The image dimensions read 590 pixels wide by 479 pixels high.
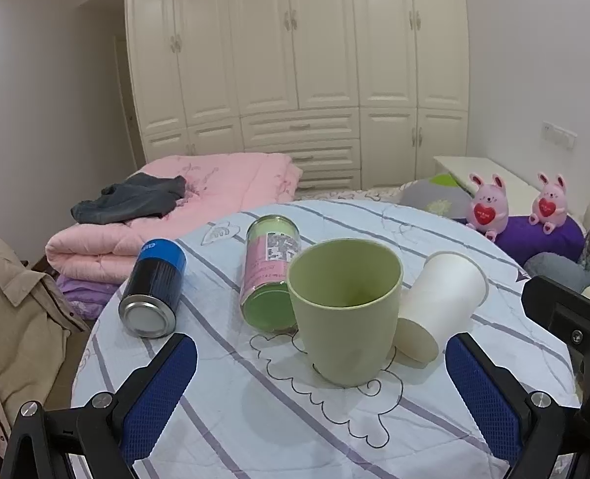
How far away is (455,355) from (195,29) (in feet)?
7.329

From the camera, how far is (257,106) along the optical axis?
1.879m

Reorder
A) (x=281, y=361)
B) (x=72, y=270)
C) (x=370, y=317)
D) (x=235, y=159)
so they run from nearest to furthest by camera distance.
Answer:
(x=370, y=317) < (x=281, y=361) < (x=72, y=270) < (x=235, y=159)

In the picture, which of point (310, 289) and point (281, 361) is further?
point (281, 361)

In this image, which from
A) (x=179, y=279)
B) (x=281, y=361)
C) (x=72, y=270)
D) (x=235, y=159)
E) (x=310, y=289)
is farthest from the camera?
(x=235, y=159)

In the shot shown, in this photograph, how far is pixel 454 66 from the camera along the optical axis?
5.251 ft

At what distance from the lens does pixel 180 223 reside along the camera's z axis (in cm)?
93.7

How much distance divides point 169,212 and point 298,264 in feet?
2.985

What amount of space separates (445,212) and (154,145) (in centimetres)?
200.3

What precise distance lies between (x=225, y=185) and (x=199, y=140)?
1038mm

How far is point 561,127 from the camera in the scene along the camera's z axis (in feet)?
2.850

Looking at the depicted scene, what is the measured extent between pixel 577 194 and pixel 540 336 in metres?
1.126

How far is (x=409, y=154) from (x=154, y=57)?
1.961 m

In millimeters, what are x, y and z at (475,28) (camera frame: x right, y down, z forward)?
(1137, -1403, 1353)

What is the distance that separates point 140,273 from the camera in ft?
0.980

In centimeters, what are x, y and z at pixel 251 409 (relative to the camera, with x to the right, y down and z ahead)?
(-3.7, 13.5, 21.4)

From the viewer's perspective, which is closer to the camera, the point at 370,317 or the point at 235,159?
the point at 370,317

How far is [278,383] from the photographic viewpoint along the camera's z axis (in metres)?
0.235

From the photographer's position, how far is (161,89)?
1.825 meters

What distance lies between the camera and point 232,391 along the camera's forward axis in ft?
0.757

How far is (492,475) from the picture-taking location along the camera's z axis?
0.126 meters

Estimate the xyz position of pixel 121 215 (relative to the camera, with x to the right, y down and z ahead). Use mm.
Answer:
(-621, -90, 954)

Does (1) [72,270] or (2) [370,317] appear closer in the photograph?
(2) [370,317]
